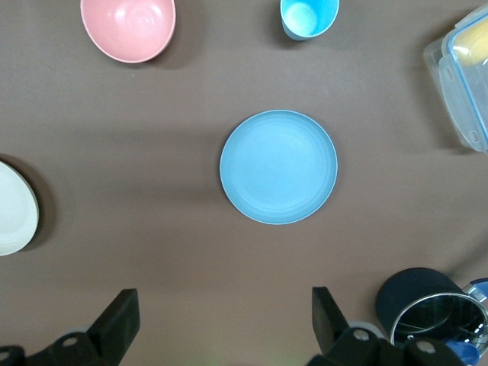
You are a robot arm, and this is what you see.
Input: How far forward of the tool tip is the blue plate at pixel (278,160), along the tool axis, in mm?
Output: 362 mm along the approach axis.
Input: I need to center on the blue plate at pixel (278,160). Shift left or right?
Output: Pretty sure it's right.
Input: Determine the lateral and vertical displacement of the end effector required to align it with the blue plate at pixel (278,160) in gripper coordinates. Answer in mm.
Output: The gripper should go 71 mm right and 60 mm up.
